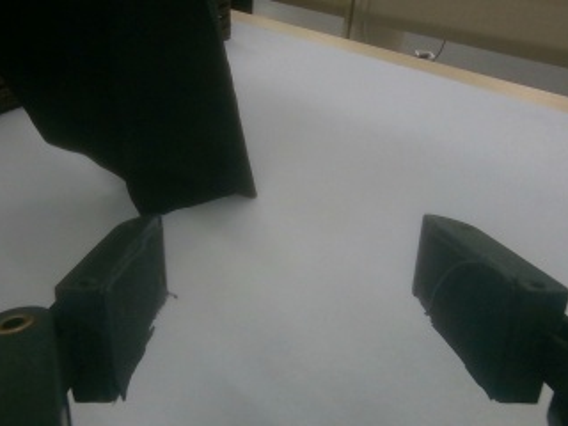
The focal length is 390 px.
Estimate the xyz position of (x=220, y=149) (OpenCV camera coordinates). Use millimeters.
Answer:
(-38, -38, 228)

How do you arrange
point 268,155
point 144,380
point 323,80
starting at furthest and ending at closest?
point 323,80, point 268,155, point 144,380

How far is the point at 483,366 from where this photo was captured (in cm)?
8.0

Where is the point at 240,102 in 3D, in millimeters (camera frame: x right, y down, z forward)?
(-42, -107, 369)

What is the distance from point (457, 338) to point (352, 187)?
0.640ft

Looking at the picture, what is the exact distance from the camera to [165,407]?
158mm

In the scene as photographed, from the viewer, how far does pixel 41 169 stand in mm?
275

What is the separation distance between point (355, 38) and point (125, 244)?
1.885m

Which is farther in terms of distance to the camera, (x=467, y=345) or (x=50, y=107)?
(x=50, y=107)

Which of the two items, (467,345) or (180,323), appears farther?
(180,323)

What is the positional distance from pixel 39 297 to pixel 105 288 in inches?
6.37

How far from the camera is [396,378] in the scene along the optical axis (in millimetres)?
175

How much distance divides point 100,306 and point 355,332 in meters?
0.148

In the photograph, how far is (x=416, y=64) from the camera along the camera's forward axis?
0.511m

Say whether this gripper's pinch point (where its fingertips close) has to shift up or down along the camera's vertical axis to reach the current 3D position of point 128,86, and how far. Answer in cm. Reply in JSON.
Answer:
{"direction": "up", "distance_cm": 6.9}

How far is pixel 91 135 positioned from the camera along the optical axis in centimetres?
20.8

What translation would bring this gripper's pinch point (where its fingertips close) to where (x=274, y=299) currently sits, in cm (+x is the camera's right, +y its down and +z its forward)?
(-0.6, 3.8, 9.0)

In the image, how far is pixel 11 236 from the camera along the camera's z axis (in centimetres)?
22.4

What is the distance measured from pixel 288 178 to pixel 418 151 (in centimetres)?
11.2

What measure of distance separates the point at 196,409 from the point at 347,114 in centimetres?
28.1

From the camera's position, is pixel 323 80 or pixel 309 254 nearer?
pixel 309 254

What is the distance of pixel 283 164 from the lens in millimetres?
295

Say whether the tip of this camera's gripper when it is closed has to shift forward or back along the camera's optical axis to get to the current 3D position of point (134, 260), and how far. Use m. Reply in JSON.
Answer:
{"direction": "back", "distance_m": 0.033}

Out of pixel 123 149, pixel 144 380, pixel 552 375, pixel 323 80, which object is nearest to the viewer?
pixel 552 375

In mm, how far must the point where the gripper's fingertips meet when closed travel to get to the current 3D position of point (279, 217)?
137

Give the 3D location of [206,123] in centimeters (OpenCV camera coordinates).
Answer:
(-4.3, -5.0, 21.4)

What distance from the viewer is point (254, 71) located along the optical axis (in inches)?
16.70
